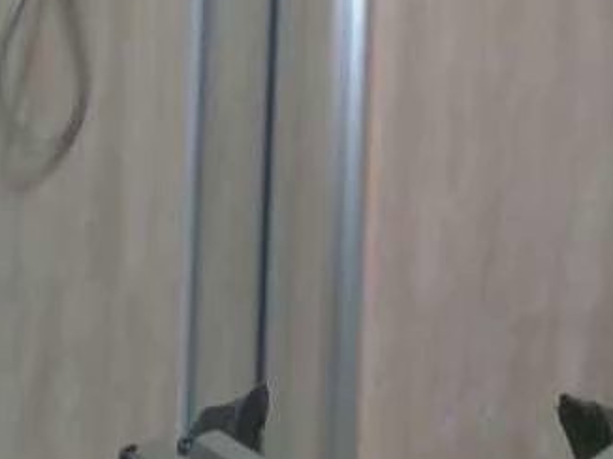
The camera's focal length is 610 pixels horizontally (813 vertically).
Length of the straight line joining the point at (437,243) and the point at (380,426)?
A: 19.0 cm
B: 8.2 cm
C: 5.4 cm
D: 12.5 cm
A
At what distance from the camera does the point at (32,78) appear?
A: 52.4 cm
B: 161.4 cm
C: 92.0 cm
C
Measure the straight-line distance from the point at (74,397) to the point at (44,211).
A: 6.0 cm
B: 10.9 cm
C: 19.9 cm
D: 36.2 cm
C
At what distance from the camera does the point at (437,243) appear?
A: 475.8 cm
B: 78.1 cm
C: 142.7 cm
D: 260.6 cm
B
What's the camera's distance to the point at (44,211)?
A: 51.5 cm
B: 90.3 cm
B
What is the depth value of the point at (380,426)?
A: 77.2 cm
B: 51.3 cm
A
